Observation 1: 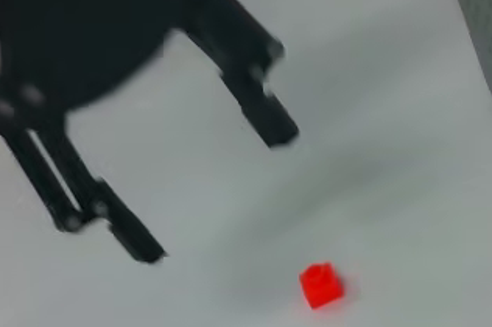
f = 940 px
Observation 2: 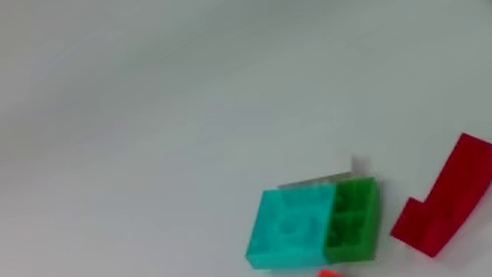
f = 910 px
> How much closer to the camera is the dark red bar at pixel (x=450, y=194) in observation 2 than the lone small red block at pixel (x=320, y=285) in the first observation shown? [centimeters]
8.0
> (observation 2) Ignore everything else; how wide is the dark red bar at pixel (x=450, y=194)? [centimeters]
1.7
